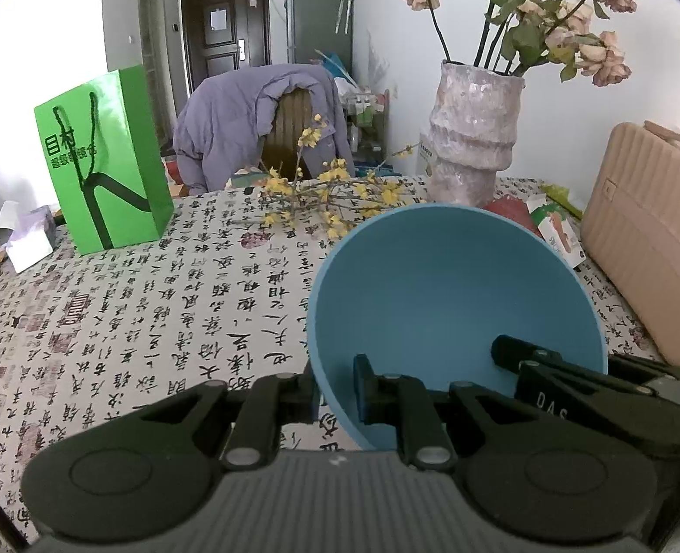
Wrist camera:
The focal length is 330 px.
Estimate the true distance between the bench @ (169, 318) and the surface at (77, 203). Use m. Tell me briefly.
roughly 0.289 metres
Estimate the true distance between the green paper bag @ (103, 165) and the surface at (579, 401). Use m. Tell me briefly.
roughly 0.571 metres
Estimate the true distance between the surface at (478, 211) and the surface at (199, 89). Use m. Tell me briefly.
roughly 1.139 metres
Estimate the true distance between the surface at (463, 324) and the surface at (248, 517). Use m. Tell me briefly.
roughly 0.193 metres
Estimate the distance from the camera to the surface at (117, 311). Use m. Tell me briefly.
Looks like 0.360 metres.
How far back from the surface at (248, 517) is the surface at (199, 89) along the optical axis, in m? Tell me briefly.
by 0.900 metres
